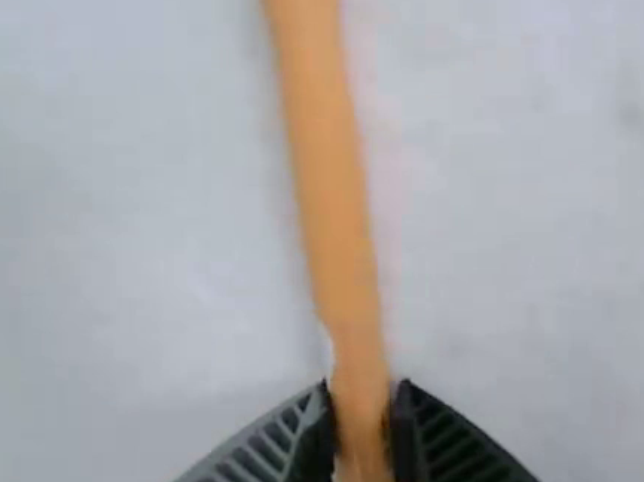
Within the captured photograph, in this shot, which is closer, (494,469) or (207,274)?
(494,469)

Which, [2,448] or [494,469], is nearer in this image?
[494,469]

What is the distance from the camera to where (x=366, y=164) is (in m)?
0.13

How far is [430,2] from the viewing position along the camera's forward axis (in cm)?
11.9

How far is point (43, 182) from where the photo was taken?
0.461ft

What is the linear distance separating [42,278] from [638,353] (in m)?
0.12

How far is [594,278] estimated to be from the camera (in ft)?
0.40

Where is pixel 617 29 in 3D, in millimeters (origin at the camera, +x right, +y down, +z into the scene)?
(50, -36, 112)

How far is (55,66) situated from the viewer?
13.5cm

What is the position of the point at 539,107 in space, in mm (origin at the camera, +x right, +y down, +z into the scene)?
(38, -24, 118)

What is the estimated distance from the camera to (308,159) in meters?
0.12

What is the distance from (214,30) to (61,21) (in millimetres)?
29

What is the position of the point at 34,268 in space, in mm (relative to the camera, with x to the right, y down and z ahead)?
(-59, 6, 146)

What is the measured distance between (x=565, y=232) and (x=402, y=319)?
0.04 m

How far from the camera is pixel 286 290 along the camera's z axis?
137mm

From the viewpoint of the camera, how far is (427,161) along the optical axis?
0.12 meters

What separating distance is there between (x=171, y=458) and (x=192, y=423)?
0.44 inches

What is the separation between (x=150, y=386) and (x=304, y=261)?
0.148 feet

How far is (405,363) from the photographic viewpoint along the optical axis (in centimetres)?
13.4
